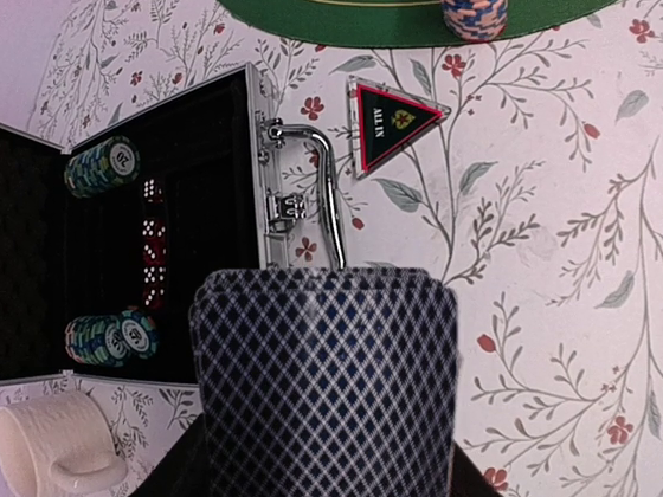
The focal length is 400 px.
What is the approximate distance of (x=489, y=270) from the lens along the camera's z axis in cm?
20.6

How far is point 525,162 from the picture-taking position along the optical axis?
0.203 m

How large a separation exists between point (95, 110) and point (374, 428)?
16.33 inches

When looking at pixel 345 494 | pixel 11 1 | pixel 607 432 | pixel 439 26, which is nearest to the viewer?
pixel 345 494

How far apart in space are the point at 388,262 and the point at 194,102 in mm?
171

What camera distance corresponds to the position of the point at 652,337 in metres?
0.167

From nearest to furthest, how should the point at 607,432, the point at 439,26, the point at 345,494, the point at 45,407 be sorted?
the point at 345,494, the point at 607,432, the point at 439,26, the point at 45,407

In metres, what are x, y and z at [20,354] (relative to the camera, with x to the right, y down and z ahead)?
(-0.241, 0.087, 0.244)

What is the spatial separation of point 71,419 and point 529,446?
1.111 ft

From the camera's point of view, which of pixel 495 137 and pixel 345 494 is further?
pixel 495 137

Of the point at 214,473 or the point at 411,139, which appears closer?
the point at 214,473

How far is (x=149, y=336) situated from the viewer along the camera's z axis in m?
0.263

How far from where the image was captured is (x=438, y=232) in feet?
0.714

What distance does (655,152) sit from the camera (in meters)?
0.173

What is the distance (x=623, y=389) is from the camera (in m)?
0.171

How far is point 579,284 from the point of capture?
0.186m

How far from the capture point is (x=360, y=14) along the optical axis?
245 mm

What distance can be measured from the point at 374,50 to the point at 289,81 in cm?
6.3

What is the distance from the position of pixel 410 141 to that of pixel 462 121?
33mm

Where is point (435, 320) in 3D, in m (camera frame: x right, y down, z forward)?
(0.018, 0.013, 0.069)

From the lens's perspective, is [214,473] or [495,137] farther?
[495,137]

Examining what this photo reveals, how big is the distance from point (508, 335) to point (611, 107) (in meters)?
0.143

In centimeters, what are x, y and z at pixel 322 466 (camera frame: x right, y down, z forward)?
(-0.1, 3.9, 6.6)
